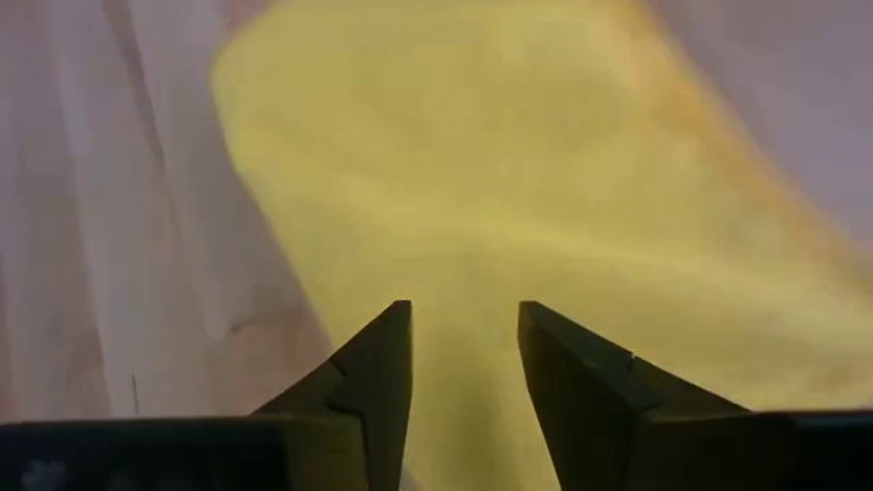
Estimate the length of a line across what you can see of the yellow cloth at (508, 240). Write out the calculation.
Physical span ≈ 15.7 cm
Opposite edges: (336, 342), (720, 116)
Span in pixels = √((720 − 336)² + (342 − 116)²) = 446 px
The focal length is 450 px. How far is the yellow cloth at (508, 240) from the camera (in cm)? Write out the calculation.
Distance from the camera = focal length × physical span ÷ span in pixels = 450 × 15.7 ÷ 446 = 15.8 cm
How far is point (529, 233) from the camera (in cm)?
15.7
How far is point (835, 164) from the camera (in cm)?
14.2
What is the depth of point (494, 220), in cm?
16.1
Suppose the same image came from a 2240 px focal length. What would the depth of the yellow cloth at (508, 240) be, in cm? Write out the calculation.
Distance from the camera = focal length × physical span ÷ span in pixels = 2240 × 15.7 ÷ 446 = 78.9 cm
